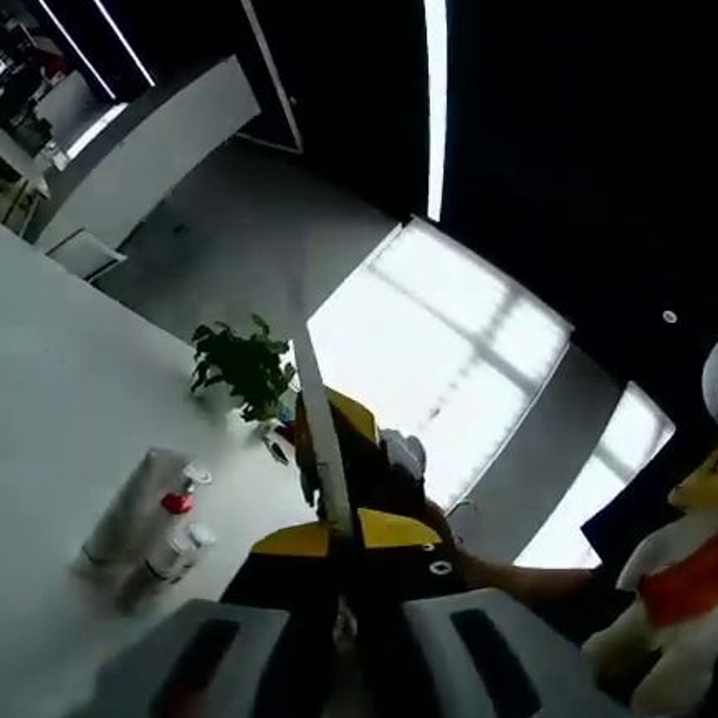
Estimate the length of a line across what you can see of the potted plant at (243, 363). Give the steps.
Real size ≈ 36.6 cm
Edge pixels: (194, 336), (287, 387)
Size in the image = √((287 − 194)² + (387 − 336)²) = 106 px
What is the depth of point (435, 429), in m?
2.44
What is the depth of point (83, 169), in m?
1.94
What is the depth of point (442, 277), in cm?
274.9
